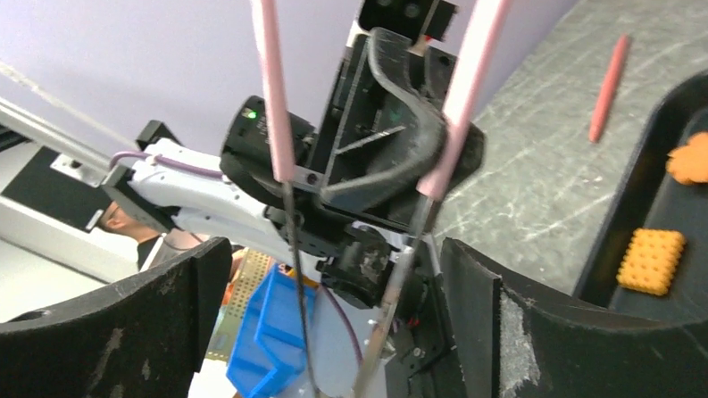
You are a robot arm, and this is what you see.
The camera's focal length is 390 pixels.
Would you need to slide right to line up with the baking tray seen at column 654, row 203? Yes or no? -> Yes
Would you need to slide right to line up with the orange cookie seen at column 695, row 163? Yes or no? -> Yes
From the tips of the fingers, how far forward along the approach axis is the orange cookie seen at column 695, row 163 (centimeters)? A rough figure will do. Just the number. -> 12
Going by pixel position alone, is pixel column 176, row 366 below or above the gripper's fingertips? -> Below
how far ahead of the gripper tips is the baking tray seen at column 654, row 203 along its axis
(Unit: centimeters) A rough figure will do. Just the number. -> 11
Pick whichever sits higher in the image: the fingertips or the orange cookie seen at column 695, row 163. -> The orange cookie seen at column 695, row 163
